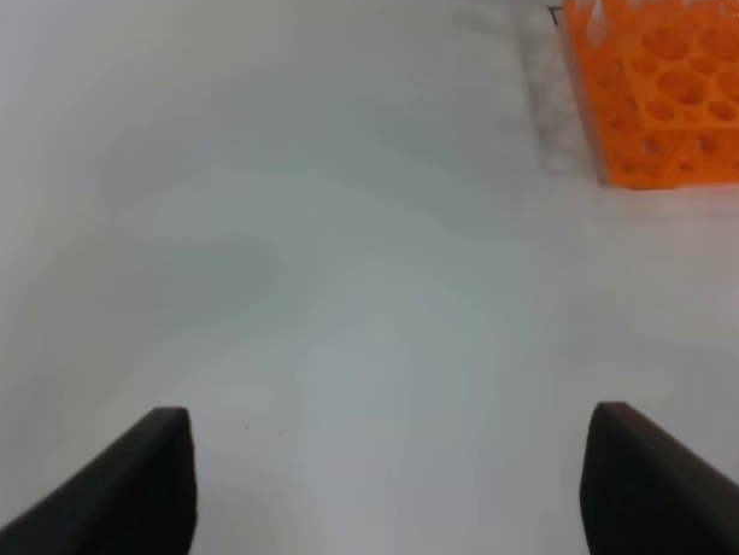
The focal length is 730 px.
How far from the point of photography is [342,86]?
1.601 feet

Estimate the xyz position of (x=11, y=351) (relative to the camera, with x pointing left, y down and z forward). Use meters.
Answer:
(0.187, 0.039, 0.386)

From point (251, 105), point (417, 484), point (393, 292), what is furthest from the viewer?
point (251, 105)

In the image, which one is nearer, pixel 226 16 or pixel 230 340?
pixel 230 340

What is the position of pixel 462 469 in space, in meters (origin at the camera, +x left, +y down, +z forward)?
(-0.045, 0.093, 0.356)

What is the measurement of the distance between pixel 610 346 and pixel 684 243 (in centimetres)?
8.5

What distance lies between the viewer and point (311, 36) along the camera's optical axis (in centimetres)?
51.2

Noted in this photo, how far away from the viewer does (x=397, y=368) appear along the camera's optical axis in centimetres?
38.3

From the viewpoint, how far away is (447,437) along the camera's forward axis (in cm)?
36.4

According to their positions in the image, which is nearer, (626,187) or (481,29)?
(626,187)

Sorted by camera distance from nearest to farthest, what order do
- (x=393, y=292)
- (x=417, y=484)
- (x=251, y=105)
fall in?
(x=417, y=484), (x=393, y=292), (x=251, y=105)

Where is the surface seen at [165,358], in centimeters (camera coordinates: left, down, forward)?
(10.6, 4.2, 38.4)

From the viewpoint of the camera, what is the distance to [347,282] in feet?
1.34

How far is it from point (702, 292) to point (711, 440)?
3.38 inches

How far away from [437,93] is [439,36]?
54 millimetres

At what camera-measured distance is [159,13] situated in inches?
20.60

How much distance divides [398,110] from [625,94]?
0.458ft

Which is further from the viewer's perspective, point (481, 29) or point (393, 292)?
point (481, 29)

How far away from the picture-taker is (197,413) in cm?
36.8

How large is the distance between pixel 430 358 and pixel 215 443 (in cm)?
11.7

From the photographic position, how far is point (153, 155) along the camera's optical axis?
1.496 ft

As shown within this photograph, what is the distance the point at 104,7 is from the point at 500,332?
0.37 metres

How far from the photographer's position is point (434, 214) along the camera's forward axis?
0.43 meters
